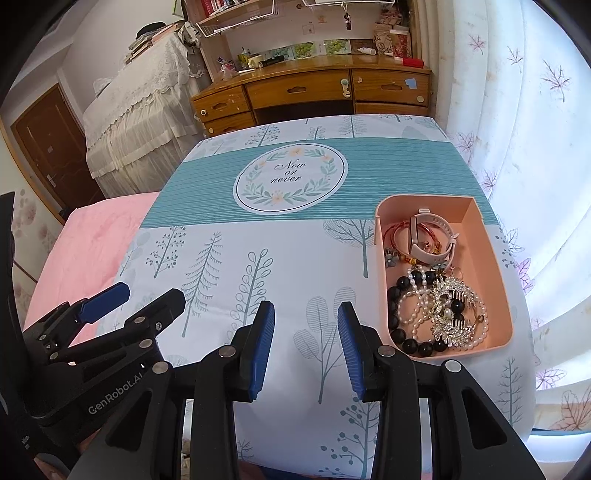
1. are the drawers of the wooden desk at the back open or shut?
they're shut
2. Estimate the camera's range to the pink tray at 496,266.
about 16.6 cm
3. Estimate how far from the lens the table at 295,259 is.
about 27.2 cm
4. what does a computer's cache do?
keeps frequently used data quickly accessible
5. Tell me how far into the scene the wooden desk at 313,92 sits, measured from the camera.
about 82.3 cm
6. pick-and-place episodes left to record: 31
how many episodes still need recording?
there are 31 pick-and-place episodes left to record.
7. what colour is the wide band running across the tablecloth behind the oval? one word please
teal
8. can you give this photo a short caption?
gripper facing a tray of jewellery
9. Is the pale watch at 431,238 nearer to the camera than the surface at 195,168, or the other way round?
the pale watch at 431,238
